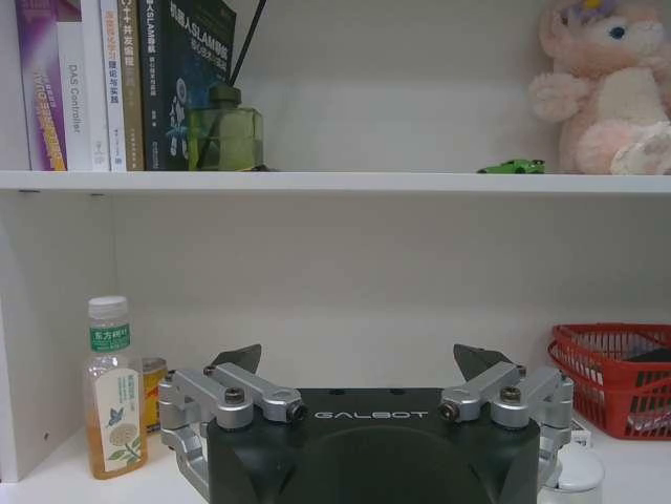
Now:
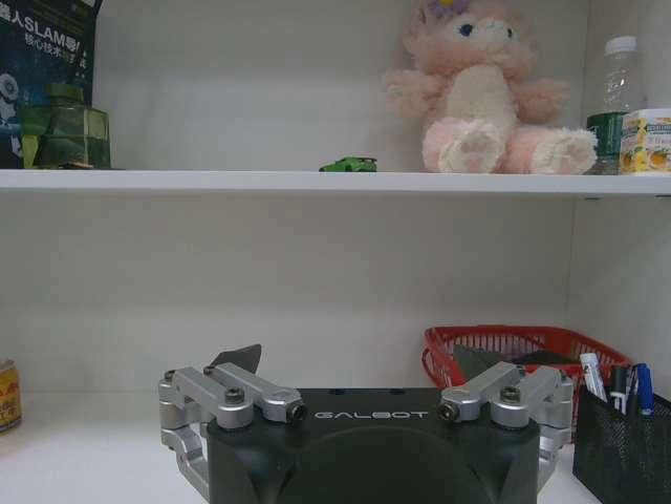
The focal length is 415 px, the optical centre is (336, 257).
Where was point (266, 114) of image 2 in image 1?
[398, 116]
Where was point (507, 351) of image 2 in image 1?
[629, 348]
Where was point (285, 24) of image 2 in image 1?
[419, 27]
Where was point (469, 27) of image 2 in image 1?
[620, 30]
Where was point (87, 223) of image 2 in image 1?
[218, 224]
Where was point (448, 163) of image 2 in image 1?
[625, 165]
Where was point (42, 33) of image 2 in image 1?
[201, 37]
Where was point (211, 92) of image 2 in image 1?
[344, 95]
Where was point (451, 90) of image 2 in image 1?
[601, 93]
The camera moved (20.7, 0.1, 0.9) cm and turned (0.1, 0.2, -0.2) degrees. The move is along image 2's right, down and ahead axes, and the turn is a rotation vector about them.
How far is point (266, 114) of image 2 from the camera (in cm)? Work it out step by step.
Match in image 1: (398, 116)
Lens distortion: small
With the camera's turn undone = (398, 116) rotated by (-0.1, -0.2, 0.2) degrees = (397, 117)
Disparity in x = 397 − 266 = 131 px
Pixels from centre = 397 − 336 = 61 px
Depth = (focal length × move right − pixels from centre × move ahead) / disparity = (415 × 20.7 − 61 × 0.9) / 131 = (8590.5 − 54.9) / 131 = 8535.6 / 131 = 65.2 cm
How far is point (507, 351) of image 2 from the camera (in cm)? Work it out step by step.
Match in image 1: (629, 348)
Lens distortion: small
With the camera's turn undone = (629, 348) rotated by (-0.1, -0.2, 0.2) degrees = (627, 350)
Disparity in x = 627 − 507 = 120 px
Pixels from centre = 627 − 336 = 291 px
Depth = (focal length × move right − pixels from centre × move ahead) / disparity = (415 × 20.7 − 291 × 0.9) / 120 = (8590.5 − 261.9) / 120 = 8328.6 / 120 = 69.4 cm
